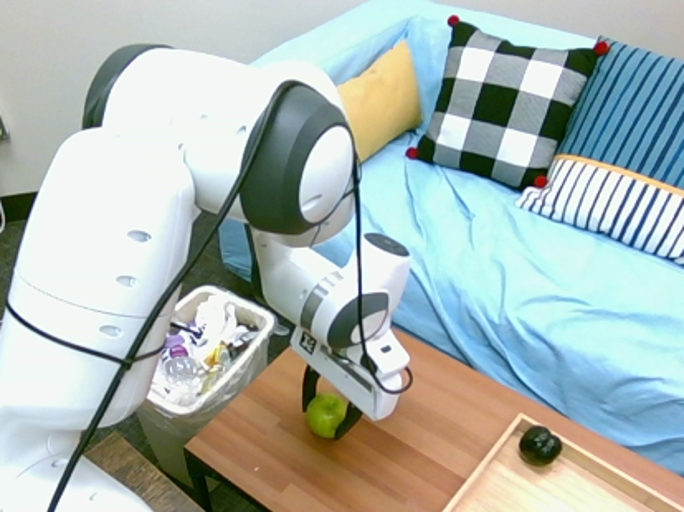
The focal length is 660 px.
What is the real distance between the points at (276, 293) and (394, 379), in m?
0.23
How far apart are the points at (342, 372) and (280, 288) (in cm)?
21.2
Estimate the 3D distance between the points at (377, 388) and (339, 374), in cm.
7.6
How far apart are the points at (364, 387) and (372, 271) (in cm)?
20.6
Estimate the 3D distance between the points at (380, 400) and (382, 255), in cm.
22.4
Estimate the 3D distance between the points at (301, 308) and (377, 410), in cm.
22.6
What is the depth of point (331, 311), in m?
0.82
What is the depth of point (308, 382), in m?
1.08
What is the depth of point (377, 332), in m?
0.87
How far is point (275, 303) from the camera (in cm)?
87.0
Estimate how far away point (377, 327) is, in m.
0.86
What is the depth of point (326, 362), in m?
1.02
